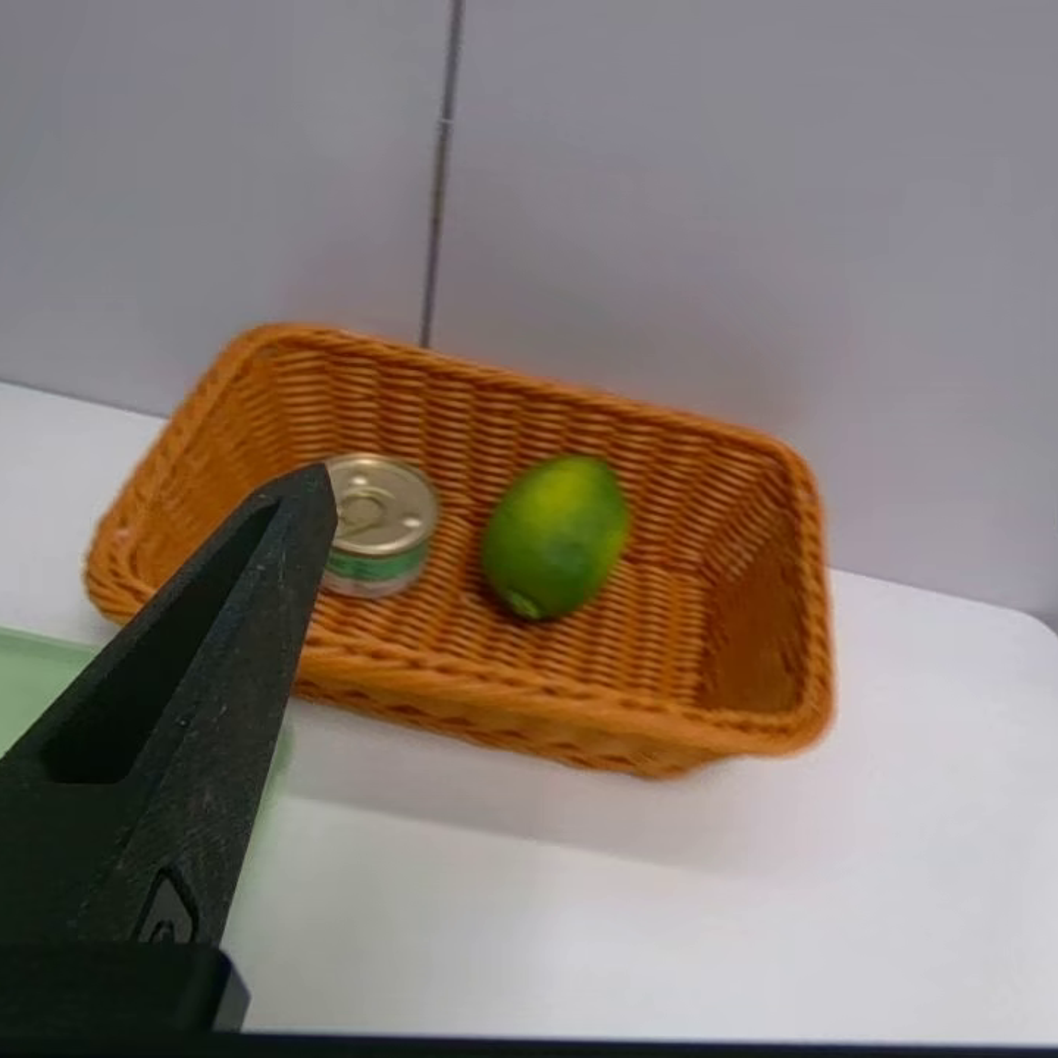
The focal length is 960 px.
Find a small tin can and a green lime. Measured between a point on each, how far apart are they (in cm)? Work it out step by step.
Small tin can: at (381, 494), depth ≈ 45.8 cm
Green lime: at (557, 523), depth ≈ 43.7 cm
Offset across the image ≈ 8.7 cm
Depth offset = 45.8 − 43.7 = 2.1 cm
Total distance = √(offset across the image² + depth offset²) = √(8.7² + 2.1²) = 8.9 cm
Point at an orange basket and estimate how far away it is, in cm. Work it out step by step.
Position in the image: (675, 678)
Edges: (436, 730), (522, 376)
Span in the image = √((522 − 436)² + (730 − 376)²) = 364 px
True span ≈ 17.8 cm
Distance = focal length × true span / span in the image = 960 × 17.8 / 364 = 46.9 cm
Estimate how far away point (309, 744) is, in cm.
41.9
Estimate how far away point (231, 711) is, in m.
0.09
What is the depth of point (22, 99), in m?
0.42
